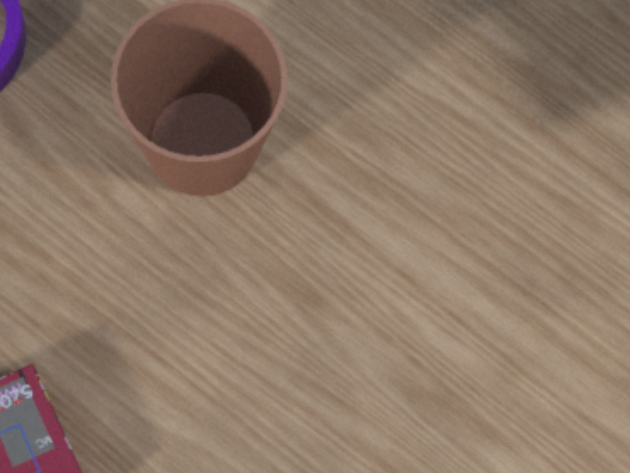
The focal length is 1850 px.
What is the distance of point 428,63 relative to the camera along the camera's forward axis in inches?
41.21

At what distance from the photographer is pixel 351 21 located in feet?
3.453

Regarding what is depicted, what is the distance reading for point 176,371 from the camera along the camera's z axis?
3.248 ft

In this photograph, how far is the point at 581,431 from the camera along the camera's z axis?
98.9 centimetres

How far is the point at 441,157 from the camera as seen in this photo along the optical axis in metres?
1.031

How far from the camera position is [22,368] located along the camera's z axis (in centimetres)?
96.2
